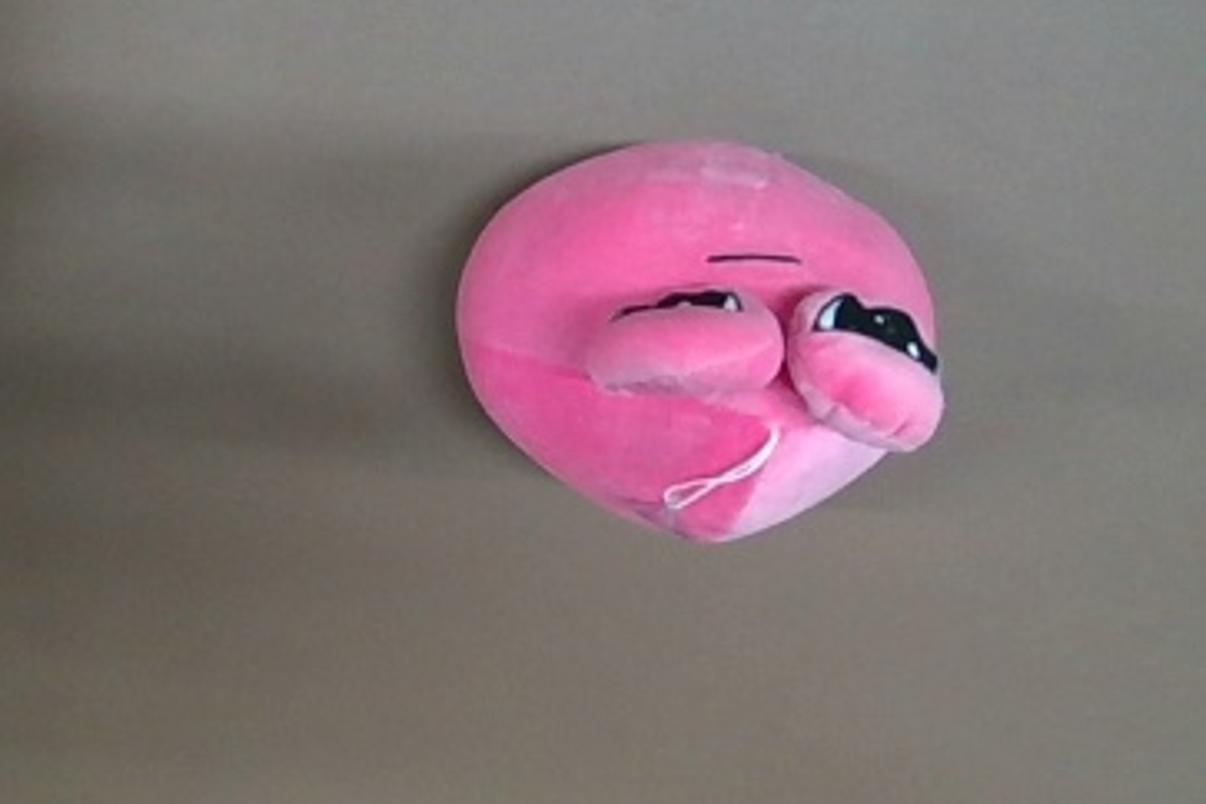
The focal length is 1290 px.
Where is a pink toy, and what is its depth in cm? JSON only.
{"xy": [696, 327], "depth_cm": 39.5}
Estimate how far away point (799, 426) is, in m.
0.446
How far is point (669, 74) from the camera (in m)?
0.550
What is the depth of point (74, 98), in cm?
56.6
